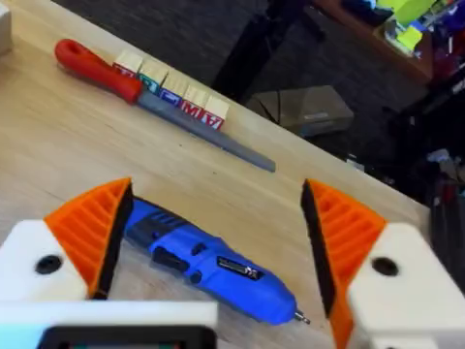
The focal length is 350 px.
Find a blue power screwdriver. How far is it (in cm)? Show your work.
Location: (182, 247)
Endpoints: (205, 290), (228, 247)
Span in the image = √((228 - 205)² + (290 - 247)²) = 49 px
Real span ≈ 4.5 cm
Distance = focal length · real span / span in the image = 350 · 4.5 / 49 = 32.1 cm
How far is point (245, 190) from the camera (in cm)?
44.3
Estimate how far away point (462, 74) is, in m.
2.16
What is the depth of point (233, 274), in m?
0.33
